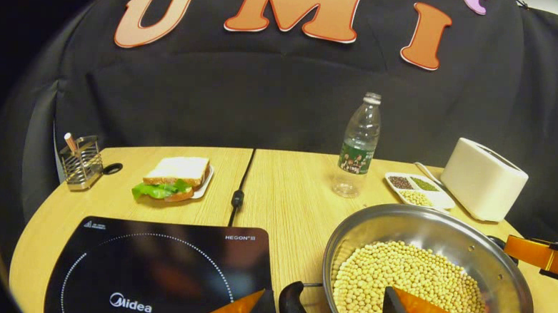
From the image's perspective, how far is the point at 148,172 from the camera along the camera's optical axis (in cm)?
49.1

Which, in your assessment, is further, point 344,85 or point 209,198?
point 344,85

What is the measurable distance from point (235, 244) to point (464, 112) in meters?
0.88

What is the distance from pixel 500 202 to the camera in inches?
13.11

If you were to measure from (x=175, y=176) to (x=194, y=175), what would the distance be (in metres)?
0.04

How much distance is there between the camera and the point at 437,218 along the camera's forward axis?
253 mm

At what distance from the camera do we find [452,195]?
0.48 m

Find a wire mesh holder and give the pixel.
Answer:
(81, 162)

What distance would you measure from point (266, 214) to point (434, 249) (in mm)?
275

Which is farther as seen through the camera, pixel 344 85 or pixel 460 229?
pixel 344 85

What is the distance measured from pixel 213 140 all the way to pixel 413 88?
2.126 ft

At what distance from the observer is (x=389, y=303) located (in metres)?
0.10

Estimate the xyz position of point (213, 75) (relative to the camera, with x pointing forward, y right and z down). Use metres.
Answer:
(0.583, -0.187, -0.259)

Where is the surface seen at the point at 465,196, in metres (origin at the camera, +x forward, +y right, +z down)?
(0.420, 0.457, 0.093)

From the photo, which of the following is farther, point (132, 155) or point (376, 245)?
point (132, 155)

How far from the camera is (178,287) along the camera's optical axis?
0.553 ft

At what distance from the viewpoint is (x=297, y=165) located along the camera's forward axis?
56.1 centimetres

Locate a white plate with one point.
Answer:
(201, 189)

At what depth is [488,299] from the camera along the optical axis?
139 millimetres
